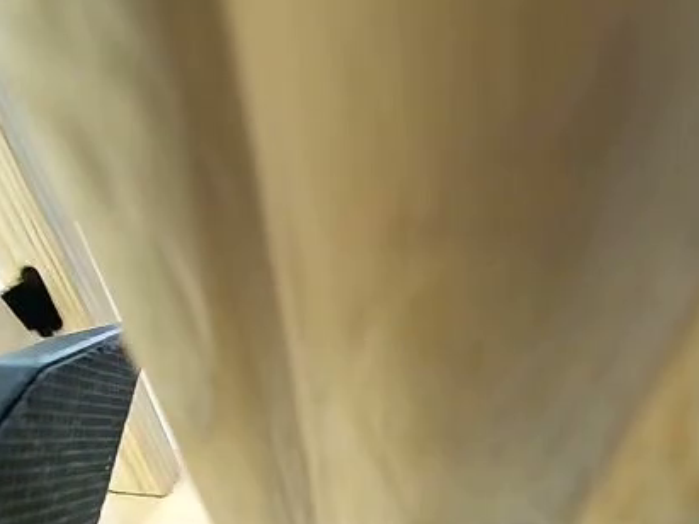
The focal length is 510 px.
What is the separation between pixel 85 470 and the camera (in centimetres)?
7.9

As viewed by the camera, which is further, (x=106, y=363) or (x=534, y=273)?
(x=106, y=363)

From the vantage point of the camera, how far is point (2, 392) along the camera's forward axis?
6.6cm

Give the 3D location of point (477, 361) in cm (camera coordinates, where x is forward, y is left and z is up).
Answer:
(4.6, -1.1, -0.9)

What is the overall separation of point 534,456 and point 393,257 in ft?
0.075

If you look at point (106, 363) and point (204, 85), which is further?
point (106, 363)

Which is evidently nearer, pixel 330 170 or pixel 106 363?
pixel 330 170

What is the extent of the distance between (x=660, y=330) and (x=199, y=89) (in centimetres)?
4.7

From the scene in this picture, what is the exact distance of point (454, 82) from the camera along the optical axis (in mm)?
42

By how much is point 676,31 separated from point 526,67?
1.2 centimetres

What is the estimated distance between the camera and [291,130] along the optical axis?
46mm

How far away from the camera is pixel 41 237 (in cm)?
24.4

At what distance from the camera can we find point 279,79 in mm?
44

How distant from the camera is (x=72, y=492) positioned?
2.93 inches

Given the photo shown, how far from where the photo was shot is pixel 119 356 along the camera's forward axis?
8.6 cm

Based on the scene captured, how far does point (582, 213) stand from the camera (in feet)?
0.143

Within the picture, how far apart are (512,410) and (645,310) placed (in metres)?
0.014

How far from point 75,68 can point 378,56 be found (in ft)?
0.099

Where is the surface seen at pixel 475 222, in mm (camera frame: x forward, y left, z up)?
(44, -11, 3)

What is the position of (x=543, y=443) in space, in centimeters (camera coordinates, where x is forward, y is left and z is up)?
(4.7, -1.8, -1.7)
